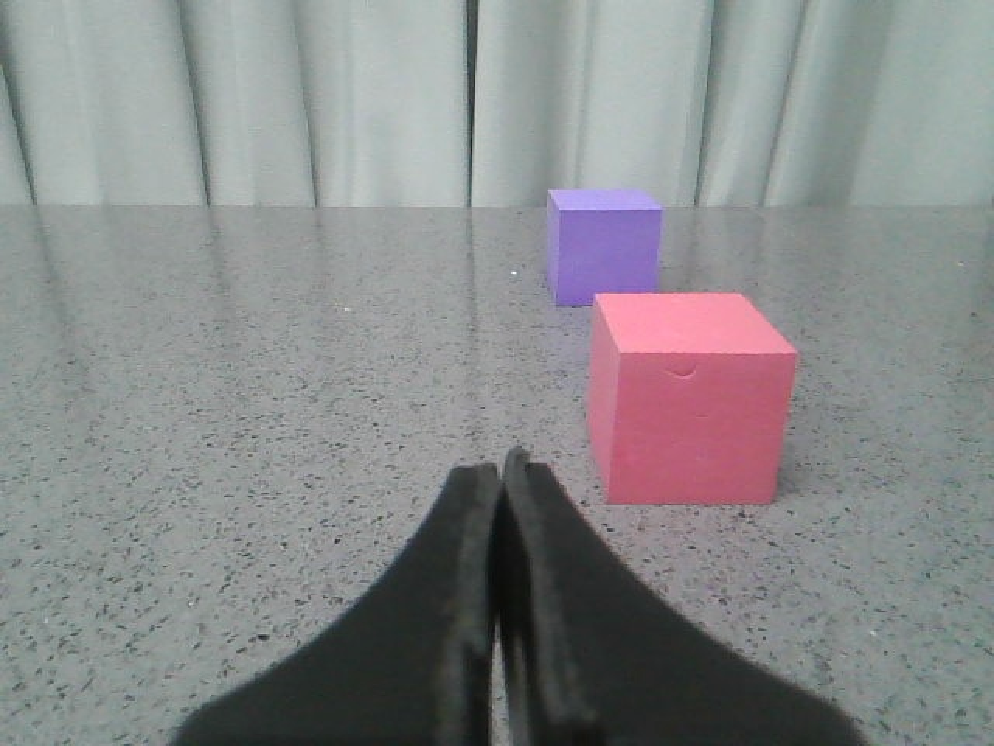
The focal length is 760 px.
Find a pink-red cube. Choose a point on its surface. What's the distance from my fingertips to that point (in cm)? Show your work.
Where the fingertips would meet: pixel (495, 559), depth ≈ 11.6 cm
Pink-red cube: pixel (691, 369), depth ≈ 25.7 cm
Forward = object depth - fingertip depth = 25.7 - 11.6 = 14.1 cm
Right of the fingertips ≈ 6.5 cm
Down from the fingertips ≈ -2.4 cm
Distance = √(forward² + right² + down²) = √(14.1² + 6.5² + (-2.4)²) = 15.7 cm
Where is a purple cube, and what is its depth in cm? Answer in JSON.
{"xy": [601, 237], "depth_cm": 44.8}
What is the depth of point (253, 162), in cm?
66.7
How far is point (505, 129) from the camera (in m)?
0.67
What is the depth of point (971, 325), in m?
0.45
